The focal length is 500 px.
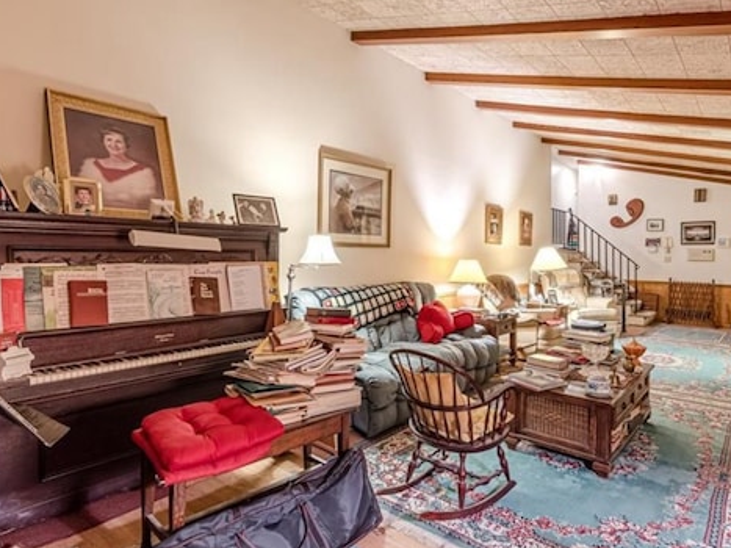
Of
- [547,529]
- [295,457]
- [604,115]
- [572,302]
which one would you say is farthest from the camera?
[572,302]

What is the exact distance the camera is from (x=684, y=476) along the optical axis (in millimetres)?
2958

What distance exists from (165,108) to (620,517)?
11.8ft

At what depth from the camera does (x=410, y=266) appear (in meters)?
5.58

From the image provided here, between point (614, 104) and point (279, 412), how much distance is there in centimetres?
503

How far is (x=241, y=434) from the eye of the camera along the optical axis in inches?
84.7

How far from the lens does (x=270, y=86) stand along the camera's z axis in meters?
3.95

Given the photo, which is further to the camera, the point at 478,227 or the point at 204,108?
the point at 478,227

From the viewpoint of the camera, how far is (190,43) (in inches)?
133

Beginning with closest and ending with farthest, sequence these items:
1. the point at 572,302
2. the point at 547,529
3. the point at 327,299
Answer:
the point at 547,529, the point at 327,299, the point at 572,302

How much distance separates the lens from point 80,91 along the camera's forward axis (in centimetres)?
291

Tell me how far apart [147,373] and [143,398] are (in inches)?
12.3

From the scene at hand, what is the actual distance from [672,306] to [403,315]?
7.53m

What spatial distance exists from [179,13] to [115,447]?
2711mm

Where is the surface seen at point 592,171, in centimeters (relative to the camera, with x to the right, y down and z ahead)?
(504, -228, 1065)

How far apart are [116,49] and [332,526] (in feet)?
9.61

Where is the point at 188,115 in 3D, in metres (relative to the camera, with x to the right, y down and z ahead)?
(-1.19, -1.08, 3.42)

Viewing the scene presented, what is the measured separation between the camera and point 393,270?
17.5 ft

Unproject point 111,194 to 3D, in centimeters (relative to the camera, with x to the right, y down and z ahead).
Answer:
(-146, -46, 295)

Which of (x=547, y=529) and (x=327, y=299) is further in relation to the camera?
(x=327, y=299)

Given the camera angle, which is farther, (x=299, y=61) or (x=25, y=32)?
(x=299, y=61)

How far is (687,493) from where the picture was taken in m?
2.75

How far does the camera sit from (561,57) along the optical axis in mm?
4203
